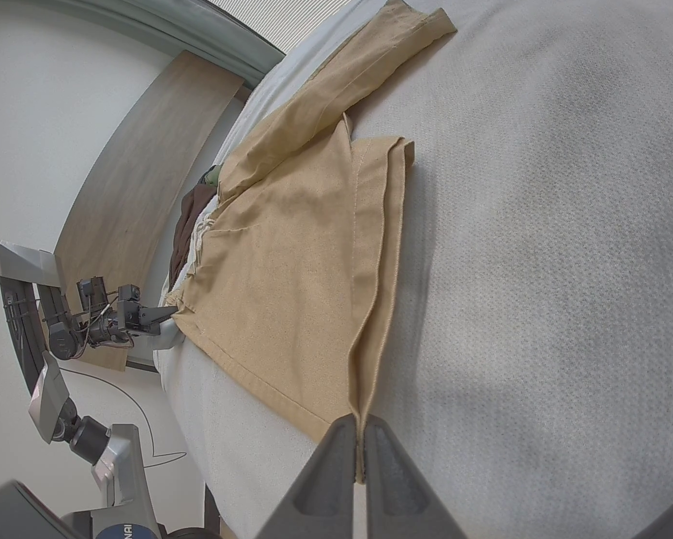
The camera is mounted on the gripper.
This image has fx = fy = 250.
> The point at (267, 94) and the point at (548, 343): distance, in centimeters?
95.5 centimeters
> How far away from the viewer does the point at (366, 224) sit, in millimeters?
Maybe 118 millimeters.
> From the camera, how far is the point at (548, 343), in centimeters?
I'd estimate 6.3 centimeters.
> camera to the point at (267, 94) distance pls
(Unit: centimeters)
About 73.4 centimeters from the camera.
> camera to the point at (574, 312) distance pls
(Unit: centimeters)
Approximately 5.9 centimeters.
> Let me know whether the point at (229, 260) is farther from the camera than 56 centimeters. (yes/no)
No.
